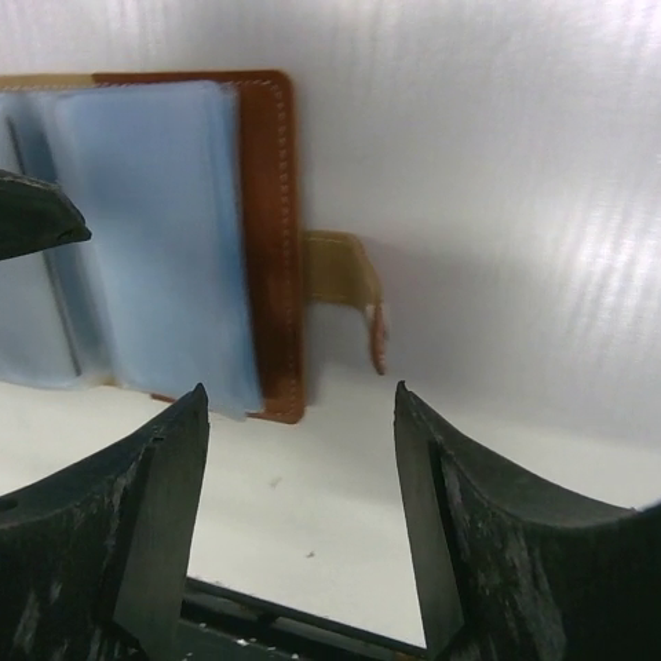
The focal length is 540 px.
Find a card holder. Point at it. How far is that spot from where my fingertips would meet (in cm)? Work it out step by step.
Where the fingertips would meet: pixel (299, 405), depth ≈ 14.9 cm
Card holder: pixel (295, 267), depth ≈ 15.5 cm
Forward = object depth − fingertip depth = 15.5 − 14.9 = 0.6 cm
Right of the fingertips ≈ -0.2 cm
Down from the fingertips ≈ -3.8 cm
Total distance = √(forward² + right² + down²) = √(0.6² + (-0.2)² + (-3.8)²) = 3.9 cm
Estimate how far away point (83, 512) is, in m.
0.073
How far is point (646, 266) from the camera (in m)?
0.132
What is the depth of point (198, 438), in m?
0.137
